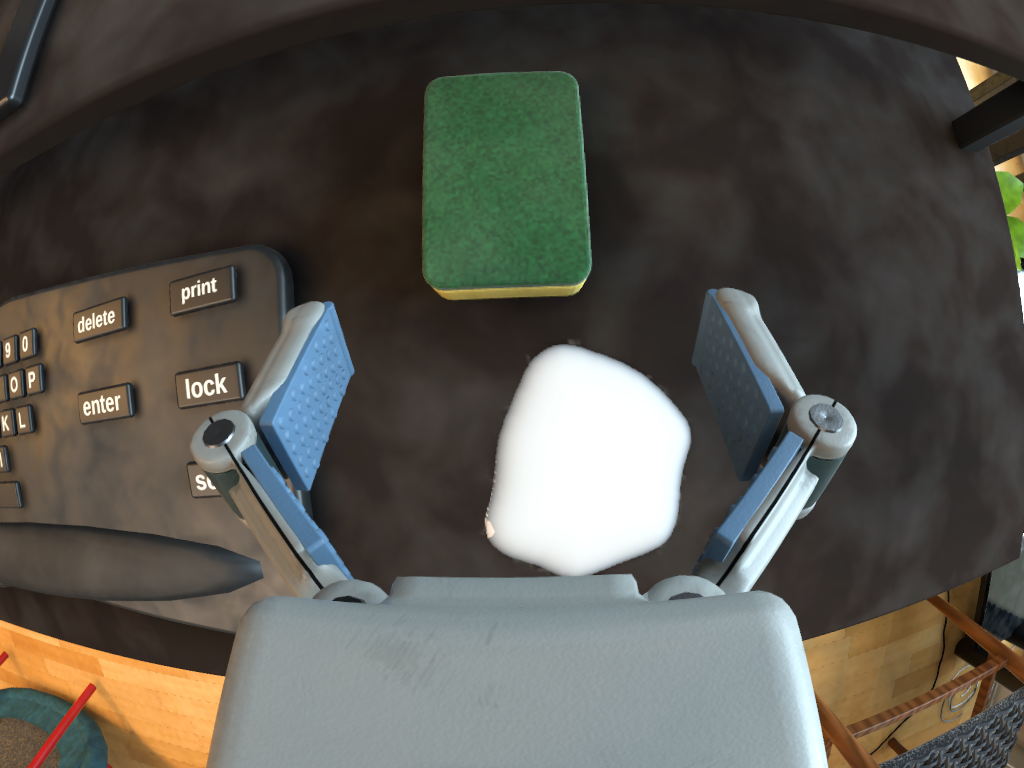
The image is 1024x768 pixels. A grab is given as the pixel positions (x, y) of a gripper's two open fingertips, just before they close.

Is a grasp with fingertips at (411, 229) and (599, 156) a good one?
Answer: Yes

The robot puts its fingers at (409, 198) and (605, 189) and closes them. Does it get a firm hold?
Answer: Yes

